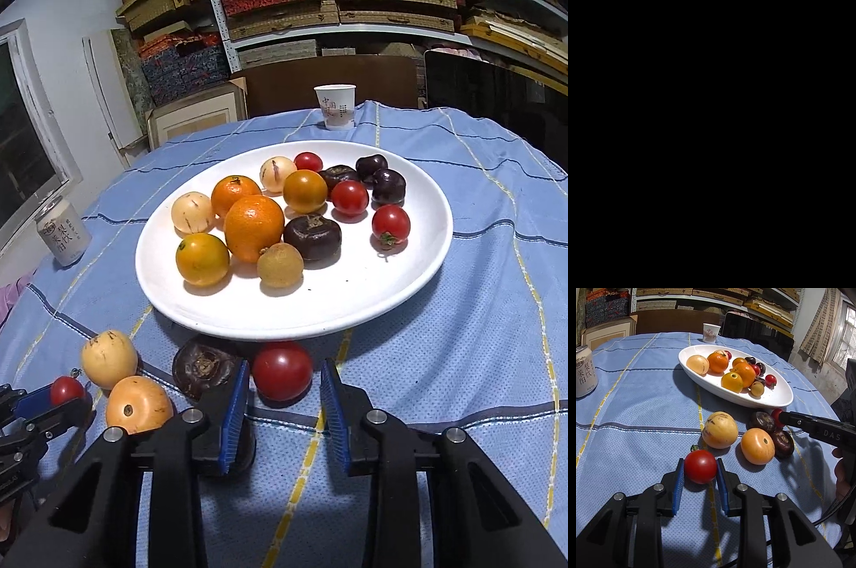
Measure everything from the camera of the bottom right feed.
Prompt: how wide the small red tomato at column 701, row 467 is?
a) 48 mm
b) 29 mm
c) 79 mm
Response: b

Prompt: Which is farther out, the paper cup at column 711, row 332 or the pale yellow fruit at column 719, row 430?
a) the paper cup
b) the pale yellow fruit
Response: a

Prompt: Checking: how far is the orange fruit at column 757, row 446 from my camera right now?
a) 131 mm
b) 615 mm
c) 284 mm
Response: a

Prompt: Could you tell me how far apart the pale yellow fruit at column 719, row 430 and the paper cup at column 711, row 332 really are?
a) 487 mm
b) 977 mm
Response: a

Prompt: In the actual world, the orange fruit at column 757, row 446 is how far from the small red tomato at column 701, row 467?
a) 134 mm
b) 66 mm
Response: b

